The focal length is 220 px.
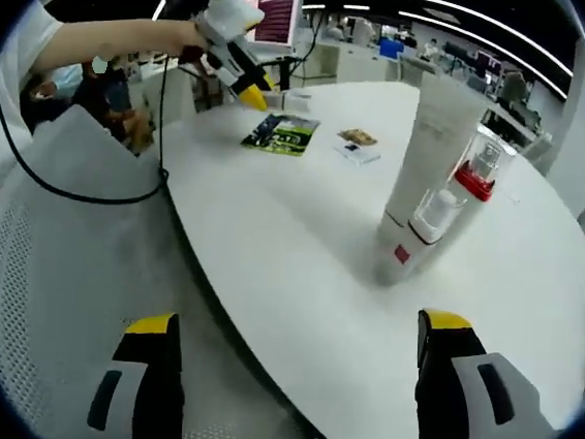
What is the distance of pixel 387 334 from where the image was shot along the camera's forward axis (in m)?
0.175

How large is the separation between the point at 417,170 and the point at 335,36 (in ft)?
15.953

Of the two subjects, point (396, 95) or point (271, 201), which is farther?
point (396, 95)

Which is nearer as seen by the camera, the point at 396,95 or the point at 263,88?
the point at 263,88

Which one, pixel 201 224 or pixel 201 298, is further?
pixel 201 224

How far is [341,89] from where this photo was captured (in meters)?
0.650

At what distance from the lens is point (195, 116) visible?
48.3 centimetres

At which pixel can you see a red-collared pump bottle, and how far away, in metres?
(479, 165), 0.122 metres

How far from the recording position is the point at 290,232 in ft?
0.830

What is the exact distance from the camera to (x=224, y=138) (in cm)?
39.6

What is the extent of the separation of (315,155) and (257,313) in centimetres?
26.8

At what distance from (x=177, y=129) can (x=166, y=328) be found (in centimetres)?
49.4

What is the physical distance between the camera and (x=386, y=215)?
236mm

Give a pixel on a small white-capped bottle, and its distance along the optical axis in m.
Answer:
(419, 243), 0.152 m

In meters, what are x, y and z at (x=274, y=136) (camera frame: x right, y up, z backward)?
(-0.035, 0.157, -0.394)

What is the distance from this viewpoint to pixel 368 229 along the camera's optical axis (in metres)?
0.258

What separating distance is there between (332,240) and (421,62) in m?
2.090

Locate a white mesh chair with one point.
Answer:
[54, 281]

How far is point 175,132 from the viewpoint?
1.405 feet

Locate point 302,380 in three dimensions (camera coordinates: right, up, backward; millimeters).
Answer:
(7, -138, -150)
